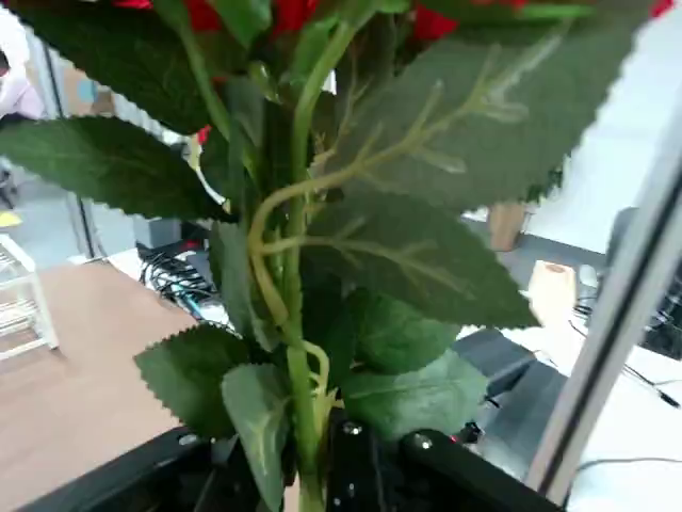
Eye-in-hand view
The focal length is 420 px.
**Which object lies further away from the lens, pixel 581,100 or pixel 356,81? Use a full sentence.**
As for pixel 581,100 and pixel 356,81, the farther away is pixel 356,81.

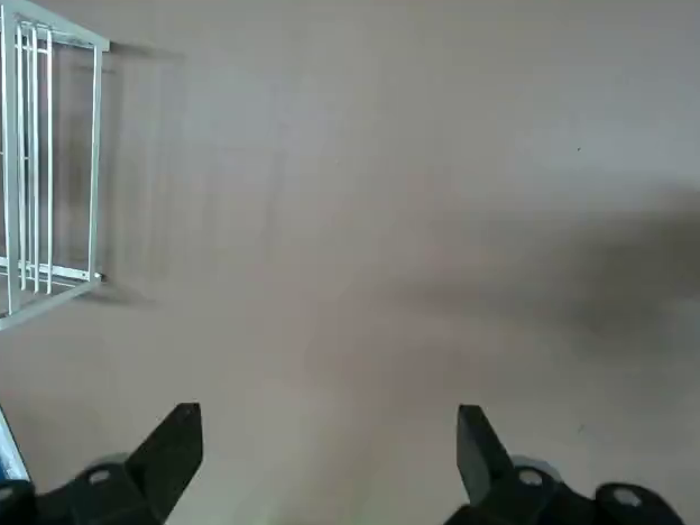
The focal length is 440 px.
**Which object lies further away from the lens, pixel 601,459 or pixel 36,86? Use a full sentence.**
As for pixel 601,459 and pixel 36,86, the farther away is pixel 601,459.

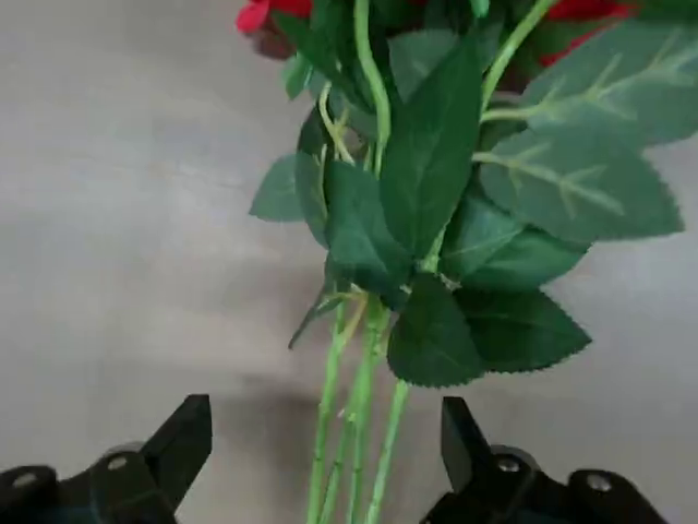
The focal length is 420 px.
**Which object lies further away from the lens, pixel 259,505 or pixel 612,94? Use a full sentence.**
As for pixel 259,505 and pixel 612,94, the farther away is pixel 259,505.

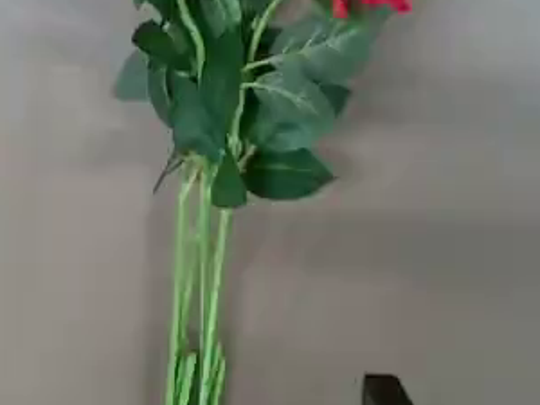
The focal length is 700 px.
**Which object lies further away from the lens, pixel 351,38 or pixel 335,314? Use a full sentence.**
As for pixel 351,38 and pixel 335,314, the farther away is pixel 335,314.

